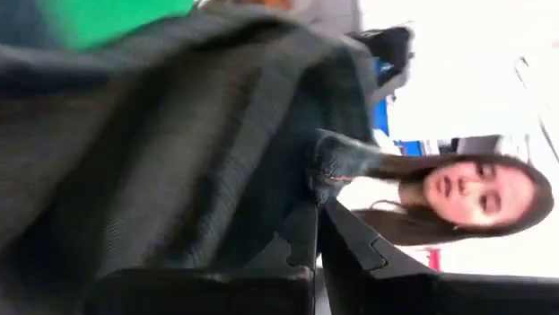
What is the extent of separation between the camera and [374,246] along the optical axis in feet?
0.219

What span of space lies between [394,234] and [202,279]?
0.636 meters

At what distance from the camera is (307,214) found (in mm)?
88

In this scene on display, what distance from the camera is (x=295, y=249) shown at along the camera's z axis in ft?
0.214

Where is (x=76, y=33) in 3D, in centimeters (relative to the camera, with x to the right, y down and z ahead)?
(-22.3, -13.6, 31.8)

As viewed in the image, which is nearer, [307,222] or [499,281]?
[499,281]

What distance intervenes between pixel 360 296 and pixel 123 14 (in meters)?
0.449

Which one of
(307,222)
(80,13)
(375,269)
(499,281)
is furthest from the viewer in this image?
(80,13)

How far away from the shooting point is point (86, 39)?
327 mm

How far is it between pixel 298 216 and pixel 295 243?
1.7cm

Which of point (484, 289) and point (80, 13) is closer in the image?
point (484, 289)

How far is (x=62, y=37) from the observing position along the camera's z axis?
0.991 feet

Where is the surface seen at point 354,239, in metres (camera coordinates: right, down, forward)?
(0.018, 0.020, 0.071)

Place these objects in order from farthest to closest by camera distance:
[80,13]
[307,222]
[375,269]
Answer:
[80,13], [307,222], [375,269]

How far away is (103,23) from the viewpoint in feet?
1.157

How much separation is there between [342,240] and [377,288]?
0.021m

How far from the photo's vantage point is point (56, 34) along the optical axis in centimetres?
29.8

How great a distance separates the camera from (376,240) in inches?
2.75

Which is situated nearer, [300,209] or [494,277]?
[494,277]

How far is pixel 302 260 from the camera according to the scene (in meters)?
0.061

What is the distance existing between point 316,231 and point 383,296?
3.1cm

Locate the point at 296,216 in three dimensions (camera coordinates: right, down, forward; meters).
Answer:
(0.005, 0.017, 0.085)
